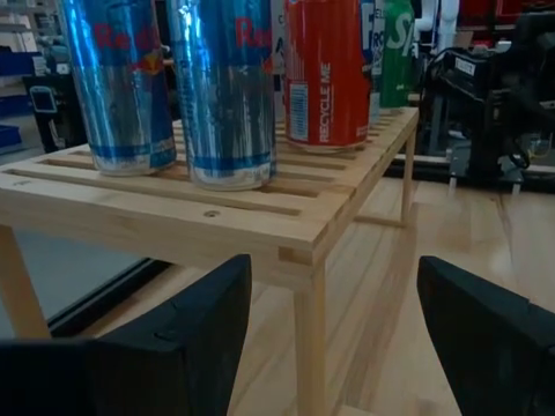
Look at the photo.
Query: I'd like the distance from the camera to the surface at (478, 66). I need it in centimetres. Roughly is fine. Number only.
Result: 56
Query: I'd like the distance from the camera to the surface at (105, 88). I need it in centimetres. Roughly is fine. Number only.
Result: 22
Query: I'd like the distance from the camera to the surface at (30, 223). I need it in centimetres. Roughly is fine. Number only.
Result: 24
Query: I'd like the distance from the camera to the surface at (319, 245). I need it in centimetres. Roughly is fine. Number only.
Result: 16
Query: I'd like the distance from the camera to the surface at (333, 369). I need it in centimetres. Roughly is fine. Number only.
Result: 30
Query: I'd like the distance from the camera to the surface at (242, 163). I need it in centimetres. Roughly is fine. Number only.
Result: 21
